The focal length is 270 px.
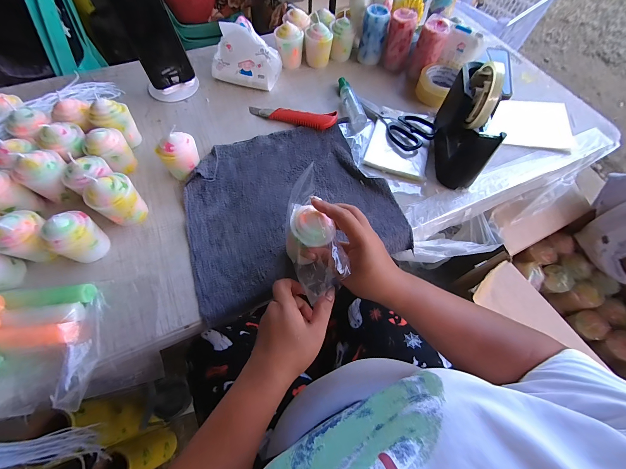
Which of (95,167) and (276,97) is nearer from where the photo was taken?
(95,167)

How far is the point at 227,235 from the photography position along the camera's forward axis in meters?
0.399

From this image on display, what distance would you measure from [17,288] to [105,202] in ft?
0.532

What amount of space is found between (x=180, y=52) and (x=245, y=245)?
14.49 inches

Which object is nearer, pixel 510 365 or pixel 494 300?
pixel 510 365

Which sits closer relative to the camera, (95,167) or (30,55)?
(95,167)

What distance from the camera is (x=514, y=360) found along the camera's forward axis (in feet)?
0.932

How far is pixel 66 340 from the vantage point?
1.023 ft

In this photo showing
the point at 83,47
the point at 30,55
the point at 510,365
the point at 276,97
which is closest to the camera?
the point at 510,365

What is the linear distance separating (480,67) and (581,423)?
455 millimetres

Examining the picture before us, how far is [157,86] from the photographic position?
480 mm

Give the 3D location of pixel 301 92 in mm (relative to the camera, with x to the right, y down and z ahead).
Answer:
(-24, -297, 566)

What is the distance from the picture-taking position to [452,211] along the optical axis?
433 millimetres

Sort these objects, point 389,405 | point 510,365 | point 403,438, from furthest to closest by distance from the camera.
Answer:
1. point 510,365
2. point 389,405
3. point 403,438

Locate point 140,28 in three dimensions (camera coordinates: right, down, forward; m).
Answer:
(-0.273, -0.328, 0.431)

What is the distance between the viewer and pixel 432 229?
438 mm

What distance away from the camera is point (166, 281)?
36.8 cm

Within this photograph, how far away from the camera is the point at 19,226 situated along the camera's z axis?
33.2 centimetres

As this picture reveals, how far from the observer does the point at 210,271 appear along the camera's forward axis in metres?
0.372

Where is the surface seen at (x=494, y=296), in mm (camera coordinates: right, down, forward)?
(311, 107, 465)

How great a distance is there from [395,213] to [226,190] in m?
0.272

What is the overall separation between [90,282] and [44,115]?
0.289m

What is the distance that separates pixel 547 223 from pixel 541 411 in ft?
1.508
